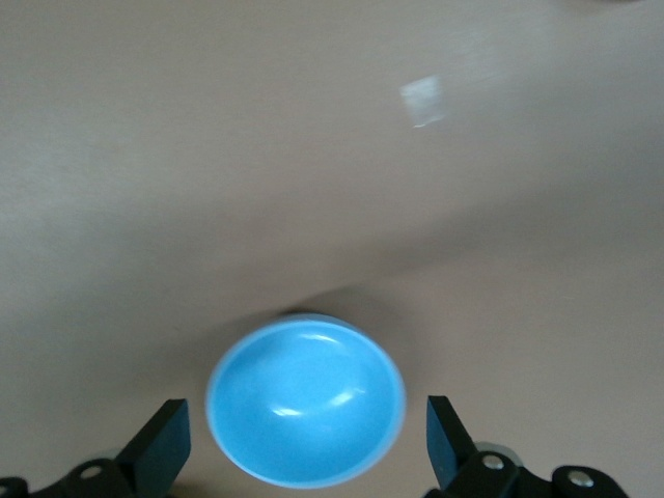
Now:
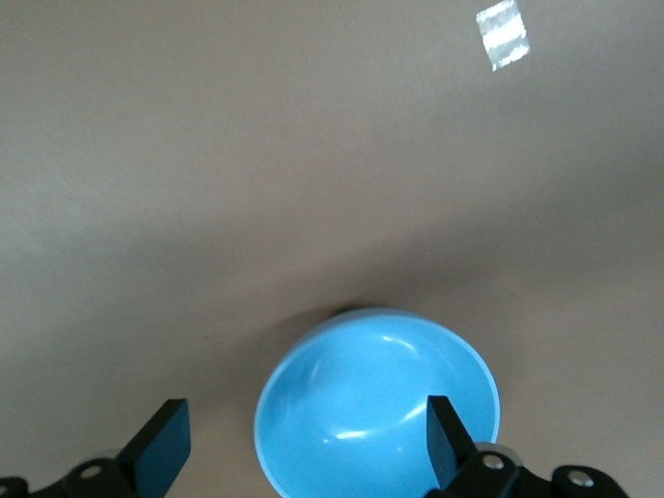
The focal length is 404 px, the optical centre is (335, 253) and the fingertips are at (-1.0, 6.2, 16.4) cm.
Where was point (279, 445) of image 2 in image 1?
[228, 418]
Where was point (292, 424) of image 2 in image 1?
[240, 401]
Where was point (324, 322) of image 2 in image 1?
[272, 320]
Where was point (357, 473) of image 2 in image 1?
[296, 446]
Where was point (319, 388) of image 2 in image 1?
[265, 373]
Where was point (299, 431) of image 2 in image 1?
[246, 407]
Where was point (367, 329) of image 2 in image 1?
[306, 328]
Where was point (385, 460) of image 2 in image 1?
[318, 436]
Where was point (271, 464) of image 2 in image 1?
[221, 432]
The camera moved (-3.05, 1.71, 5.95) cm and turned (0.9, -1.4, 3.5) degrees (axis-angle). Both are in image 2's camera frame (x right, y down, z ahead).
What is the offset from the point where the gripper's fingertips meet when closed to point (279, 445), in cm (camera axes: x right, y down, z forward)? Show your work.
Same point in image 1: (228, 418)
Lens distortion: small
Corrected for the turn = (228, 418) rotated by (-0.9, 1.4, -3.5) degrees = (248, 430)
Disparity in x = 248 - 279 = -31 px
Pixels from centre = 248 - 335 = -87 px
Depth = (focal length · move right - pixels from centre · move ahead) / disparity = (404 · (-3.05) - (-87) · 5.95) / (-31) = (-1232.2 - (-517.65)) / (-31) = -714.55 / (-31) = 23.0 cm
Right of the camera = (x - centre x) · depth / focal length = (279 - 335) · 23.0 / 404 = -3.2 cm
Down from the camera = (y - centre y) · depth / focal length = (445 - 253) · 23.0 / 404 = 10.9 cm
Offset = (right, down, depth) - fingertips = (-3.2, 10.9, 23.0) - (-1.0, 6.2, 16.4) = (-2.2, 4.7, 6.6) cm
If I closed now, would that point be between the fingertips? no
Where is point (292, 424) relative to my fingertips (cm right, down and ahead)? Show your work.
Same point in image 1: (240, 401)
Lens distortion: small
Corrected for the turn = (240, 401) rotated by (-0.9, 1.4, -3.5) degrees = (259, 413)
Disparity in x = 259 - 292 = -33 px
Pixels from centre = 259 - 335 = -76 px
Depth = (focal length · move right - pixels from centre · move ahead) / disparity = (404 · (-3.05) - (-76) · 5.95) / (-33) = (-1232.2 - (-452.2)) / (-33) = -780 / (-33) = 23.6 cm
Right of the camera = (x - centre x) · depth / focal length = (292 - 335) · 23.6 / 404 = -2.5 cm
Down from the camera = (y - centre y) · depth / focal length = (424 - 253) · 23.6 / 404 = 10.0 cm
Offset = (right, down, depth) - fingertips = (-2.5, 10.0, 23.6) - (-1.0, 6.2, 16.4) = (-1.5, 3.8, 7.2) cm
If I closed now, would that point be between the fingertips? no
